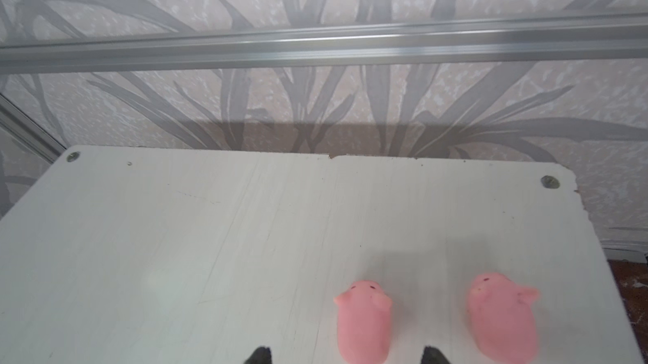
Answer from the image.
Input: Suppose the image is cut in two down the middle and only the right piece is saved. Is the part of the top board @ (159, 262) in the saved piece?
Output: No.
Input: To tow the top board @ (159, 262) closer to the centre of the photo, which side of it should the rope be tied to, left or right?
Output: Right.
